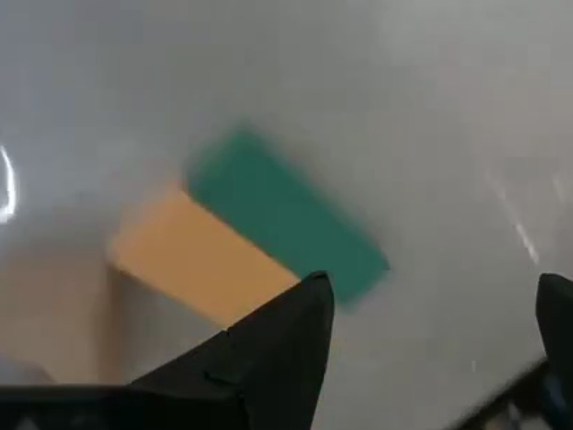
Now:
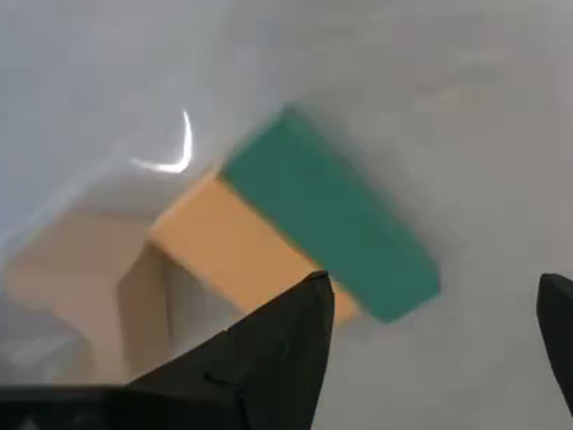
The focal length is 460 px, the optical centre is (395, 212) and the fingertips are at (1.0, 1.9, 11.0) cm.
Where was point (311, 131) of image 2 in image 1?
[265, 146]
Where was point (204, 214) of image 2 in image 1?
[172, 230]
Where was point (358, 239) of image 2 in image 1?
[320, 237]
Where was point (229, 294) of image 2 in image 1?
[195, 306]
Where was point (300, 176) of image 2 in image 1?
[266, 185]
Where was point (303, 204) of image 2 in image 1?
[270, 210]
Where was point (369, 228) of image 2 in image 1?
[329, 225]
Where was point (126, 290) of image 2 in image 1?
[97, 316]
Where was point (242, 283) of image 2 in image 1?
[209, 293]
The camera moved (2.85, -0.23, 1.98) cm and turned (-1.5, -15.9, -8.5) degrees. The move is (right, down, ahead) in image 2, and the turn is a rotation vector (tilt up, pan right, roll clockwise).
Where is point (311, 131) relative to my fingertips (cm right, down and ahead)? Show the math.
Same point in image 1: (265, 146)
Lens distortion: small
With the camera's turn undone = (265, 146) rotated by (1.5, 15.9, 8.5) degrees = (407, 128)
Parallax in x = 407 - 311 = 96 px
Pixels from centre = 407 - 395 = 12 px
Depth = (focal length * move right - pixels from centre * move ahead) / parallax = (460 * 2.85 - 12 * 1.98) / 96 = (1311 - 23.76) / 96 = 1287.24 / 96 = 13.4 cm
Right of the camera = (x - centre x) * depth / focal length = (311 - 395) * 13.4 / 460 = -2.4 cm
Down from the camera = (y - centre y) * depth / focal length = (131 - 212) * 13.4 / 460 = -2.4 cm
Offset = (right, down, depth) - fingertips = (-2.4, -2.4, 13.4) - (1.0, 1.9, 11.0) = (-3.4, -4.3, 2.4) cm
Would closing now pinch that exact spot? no
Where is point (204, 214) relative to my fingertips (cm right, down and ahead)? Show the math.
Same point in image 1: (172, 230)
Lens distortion: small
With the camera's turn undone = (172, 230) rotated by (1.5, 15.9, 8.5) degrees = (314, 196)
Parallax in x = 314 - 204 = 110 px
Pixels from centre = 314 - 395 = -81 px
Depth = (focal length * move right - pixels from centre * move ahead) / parallax = (460 * 2.85 - (-81) * 1.98) / 110 = (1311 - (-160.38)) / 110 = 1471.38 / 110 = 13.4 cm
Right of the camera = (x - centre x) * depth / focal length = (204 - 395) * 13.4 / 460 = -5.6 cm
Down from the camera = (y - centre y) * depth / focal length = (214 - 212) * 13.4 / 460 = 0.1 cm
Offset = (right, down, depth) - fingertips = (-5.6, 0.1, 13.4) - (1.0, 1.9, 11.0) = (-6.6, -1.8, 2.4) cm
Would closing now pinch that exact spot? no
